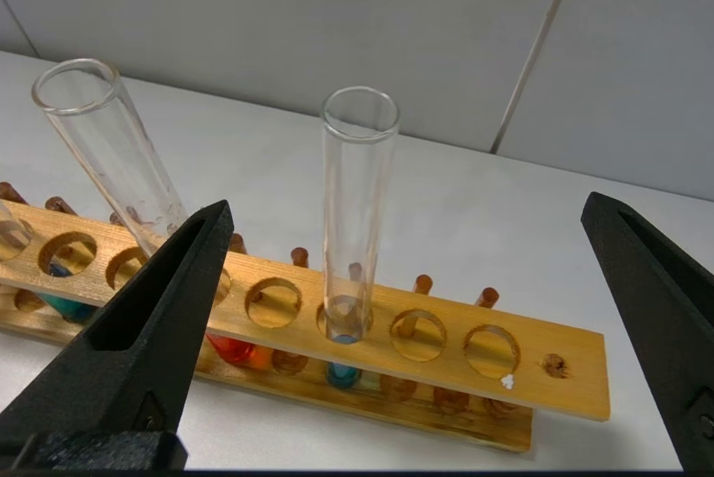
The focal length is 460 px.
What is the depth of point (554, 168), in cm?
36.1
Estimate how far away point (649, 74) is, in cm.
28.3
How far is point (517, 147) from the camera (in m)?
0.35
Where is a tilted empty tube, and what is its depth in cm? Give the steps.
Pixel: (110, 154)
Edge pixels: (85, 171), (144, 130)
Apparent span = √((144 − 85)² + (171 − 130)²) = 72 px
True span ≈ 1.7 cm
Depth = focal length × true span / apparent span = 460 × 1.7 / 72 = 10.9 cm
